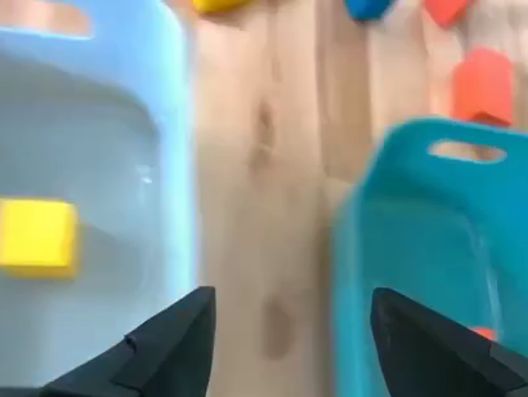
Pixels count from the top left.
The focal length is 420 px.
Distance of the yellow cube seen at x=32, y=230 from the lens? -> 183 mm.
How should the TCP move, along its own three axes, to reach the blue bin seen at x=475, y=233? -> Go 136 mm right, 41 mm down and 173 mm forward.
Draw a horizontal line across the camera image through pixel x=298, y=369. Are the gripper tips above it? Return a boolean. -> True.
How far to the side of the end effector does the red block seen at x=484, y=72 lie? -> Around 159 mm right.
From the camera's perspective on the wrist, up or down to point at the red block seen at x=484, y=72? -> The gripper should go up.
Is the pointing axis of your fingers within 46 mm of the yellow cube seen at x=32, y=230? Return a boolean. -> false
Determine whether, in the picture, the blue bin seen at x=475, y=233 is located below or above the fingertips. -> In the picture, the blue bin seen at x=475, y=233 is above the fingertips.
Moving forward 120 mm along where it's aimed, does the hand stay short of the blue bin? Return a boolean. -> true
